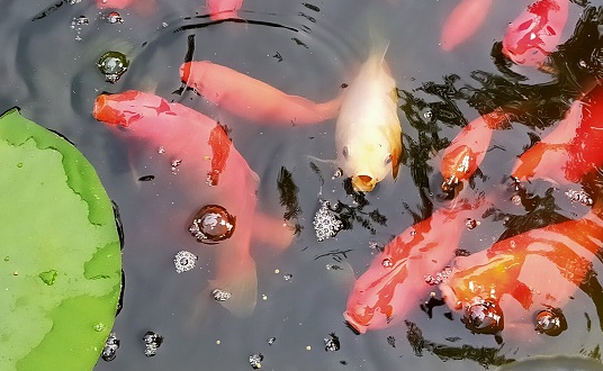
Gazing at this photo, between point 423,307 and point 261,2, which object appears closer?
point 423,307

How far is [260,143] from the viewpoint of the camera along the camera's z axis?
2219 millimetres

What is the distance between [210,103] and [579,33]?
1028 mm

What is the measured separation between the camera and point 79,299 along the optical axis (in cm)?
184

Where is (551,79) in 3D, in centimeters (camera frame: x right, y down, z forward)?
(68, -29, 228)

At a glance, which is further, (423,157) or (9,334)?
(423,157)

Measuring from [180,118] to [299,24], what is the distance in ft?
1.50

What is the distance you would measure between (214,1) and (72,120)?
1.66ft

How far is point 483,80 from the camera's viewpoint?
2284 millimetres

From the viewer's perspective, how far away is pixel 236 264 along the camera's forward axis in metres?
2.07

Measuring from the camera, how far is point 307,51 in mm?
2342

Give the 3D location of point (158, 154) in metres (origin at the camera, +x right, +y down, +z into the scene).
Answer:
(-0.36, -0.08, 2.20)

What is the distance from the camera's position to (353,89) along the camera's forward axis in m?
2.26

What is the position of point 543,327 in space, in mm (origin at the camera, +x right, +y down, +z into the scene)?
(585, 343, 2000)

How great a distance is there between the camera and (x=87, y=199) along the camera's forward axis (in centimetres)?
192

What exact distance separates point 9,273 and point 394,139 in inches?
38.3

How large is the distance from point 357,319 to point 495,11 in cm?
97

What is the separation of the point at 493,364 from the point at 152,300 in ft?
2.71

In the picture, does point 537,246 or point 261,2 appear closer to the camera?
point 537,246

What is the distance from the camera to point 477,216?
2.13 meters

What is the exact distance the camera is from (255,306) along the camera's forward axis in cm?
204
